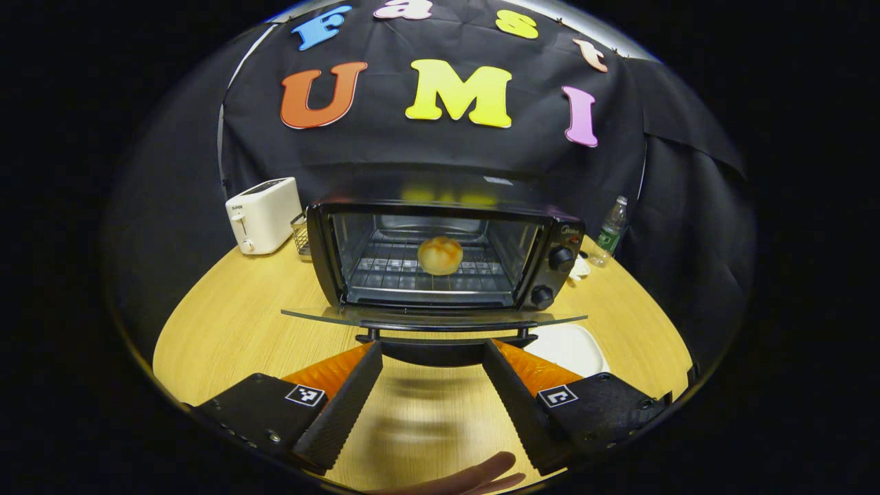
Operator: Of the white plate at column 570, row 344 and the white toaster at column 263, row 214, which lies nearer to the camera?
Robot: the white plate
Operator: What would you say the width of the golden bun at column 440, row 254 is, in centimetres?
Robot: approximately 5.8 centimetres
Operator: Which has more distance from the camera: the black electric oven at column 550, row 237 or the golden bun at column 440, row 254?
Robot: the golden bun
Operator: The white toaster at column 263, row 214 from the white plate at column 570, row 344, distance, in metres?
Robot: approximately 0.618 metres
